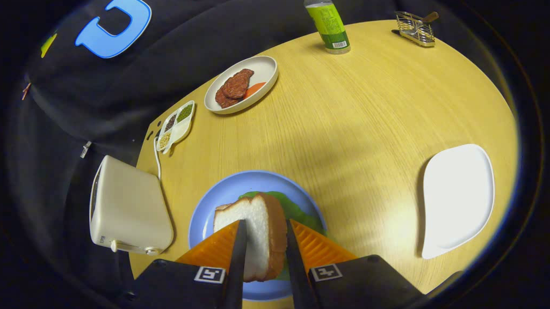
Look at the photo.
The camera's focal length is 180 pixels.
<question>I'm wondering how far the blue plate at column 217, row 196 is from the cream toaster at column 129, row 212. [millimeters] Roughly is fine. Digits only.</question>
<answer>162</answer>
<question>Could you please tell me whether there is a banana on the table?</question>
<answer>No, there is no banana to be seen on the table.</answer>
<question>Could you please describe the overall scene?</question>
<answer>A gripper with orange fingers is positioned at some bread over a blue plate on a light wooden table. Around it are a white toaster, a divided dish, a bowl holding reddish-brown slices, a green container, a wire rack and an empty white dish. Dark fabric fills the background.</answer>
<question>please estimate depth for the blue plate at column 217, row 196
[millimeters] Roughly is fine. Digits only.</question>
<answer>243</answer>
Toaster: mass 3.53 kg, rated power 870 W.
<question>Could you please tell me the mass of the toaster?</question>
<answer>3.53 kg</answer>
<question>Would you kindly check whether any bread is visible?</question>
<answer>Yes, there is bread visible between the gripper's fingers.</answer>
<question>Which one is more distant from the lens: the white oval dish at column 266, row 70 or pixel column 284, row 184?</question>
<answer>white oval dish at column 266, row 70</answer>
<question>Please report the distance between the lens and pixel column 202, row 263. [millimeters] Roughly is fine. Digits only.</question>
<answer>75</answer>
